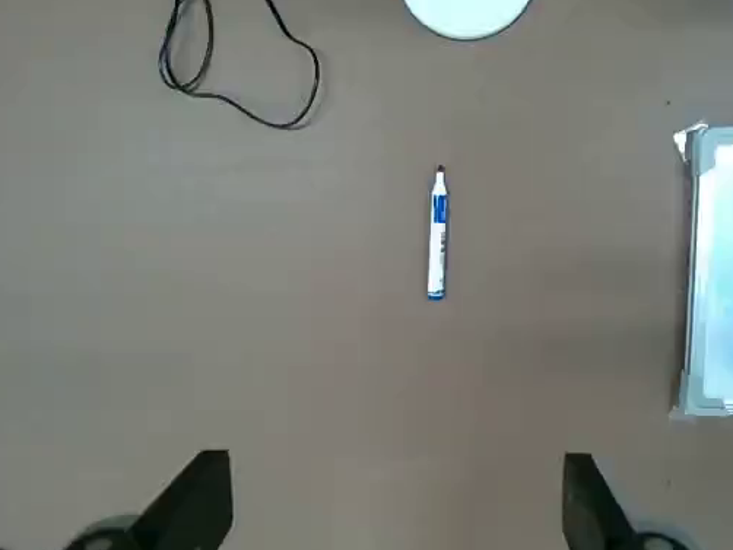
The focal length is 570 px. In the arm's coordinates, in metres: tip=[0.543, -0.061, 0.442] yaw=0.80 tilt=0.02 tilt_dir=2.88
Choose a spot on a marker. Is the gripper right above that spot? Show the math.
Marker: pixel (438, 193)
Spot straight below the gripper: (434, 282)
Error right in the image ≈ 0.005 m
Error up in the image ≈ 0.093 m
Image right, in the arm's axes = (cos(yaw), sin(yaw)) = (cos(0.80), sin(0.80)) = (0.697, 0.717)
Image up, in the arm's axes = (-sin(yaw), cos(yaw)) = (-0.717, 0.697)
Move = error right * image right + error up * image up = 0.005 * (0.697, 0.717) + 0.093 * (-0.717, 0.697) = (-0.063, 0.068) m
Target = tip + move = (0.543, -0.061) + (-0.063, 0.068) = (0.480, 0.007) m
Distance to move = sqrt((-0.063)^2 + 0.068^2) = 0.093 m
Lined up (within 0.02 m)? 0.093 >= 0.02, so no
